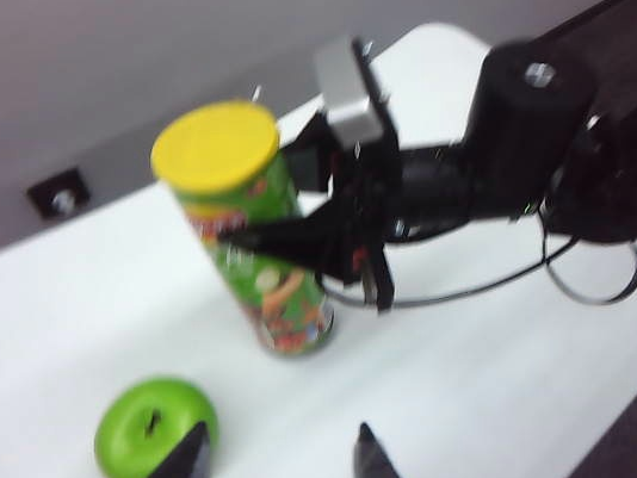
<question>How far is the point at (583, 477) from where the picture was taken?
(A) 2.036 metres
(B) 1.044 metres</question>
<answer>B</answer>
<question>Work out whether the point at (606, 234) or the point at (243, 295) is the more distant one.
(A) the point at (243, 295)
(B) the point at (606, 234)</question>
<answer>A</answer>
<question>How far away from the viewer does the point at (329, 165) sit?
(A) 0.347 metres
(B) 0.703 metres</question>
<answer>A</answer>
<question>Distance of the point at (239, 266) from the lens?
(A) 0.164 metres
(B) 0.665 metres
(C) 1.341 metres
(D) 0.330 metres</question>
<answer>D</answer>
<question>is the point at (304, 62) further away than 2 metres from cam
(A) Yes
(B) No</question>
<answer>B</answer>
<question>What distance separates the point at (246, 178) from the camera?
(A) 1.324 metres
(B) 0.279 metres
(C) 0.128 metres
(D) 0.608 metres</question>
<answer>B</answer>
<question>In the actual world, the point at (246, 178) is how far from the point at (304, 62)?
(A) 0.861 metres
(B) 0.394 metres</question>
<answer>A</answer>
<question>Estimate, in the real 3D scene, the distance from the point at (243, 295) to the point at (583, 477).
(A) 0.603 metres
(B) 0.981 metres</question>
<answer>B</answer>
